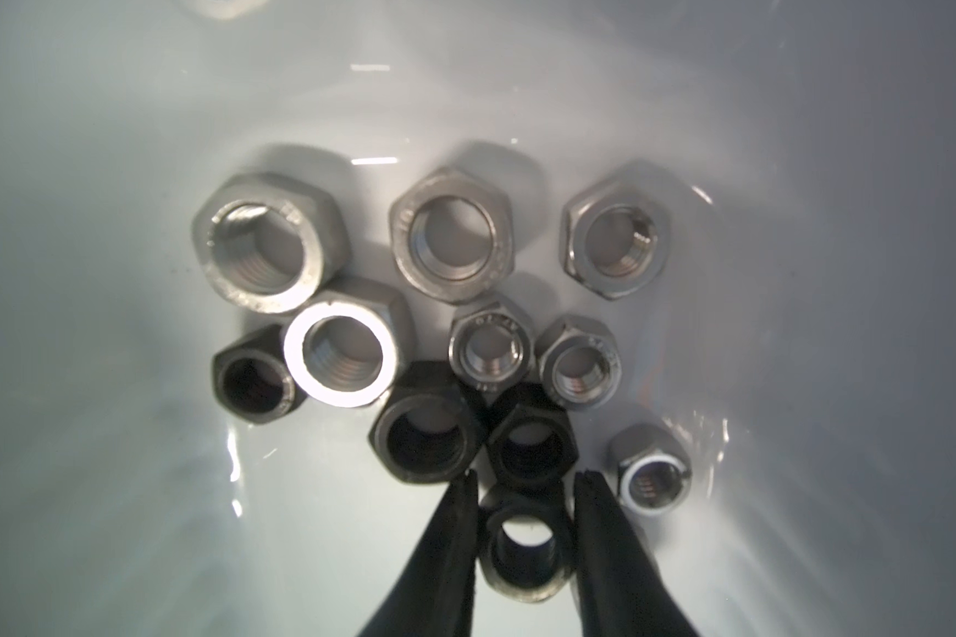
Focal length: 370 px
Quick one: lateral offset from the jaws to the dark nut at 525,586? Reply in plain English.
Probably 0.3 centimeters to the right.
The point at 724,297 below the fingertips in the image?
No.
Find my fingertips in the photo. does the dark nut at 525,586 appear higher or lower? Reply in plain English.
In the photo, the dark nut at 525,586 appears lower than the fingertips.
